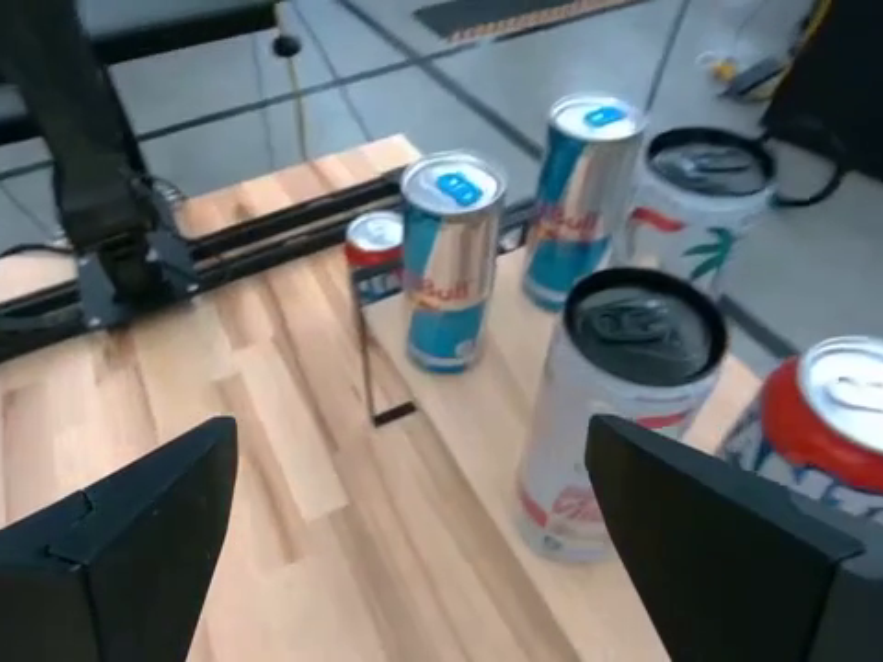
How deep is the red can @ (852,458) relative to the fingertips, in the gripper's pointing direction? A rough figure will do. around 82 mm
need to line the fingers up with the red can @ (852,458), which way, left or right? right
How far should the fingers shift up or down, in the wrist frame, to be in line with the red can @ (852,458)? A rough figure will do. down: 57 mm
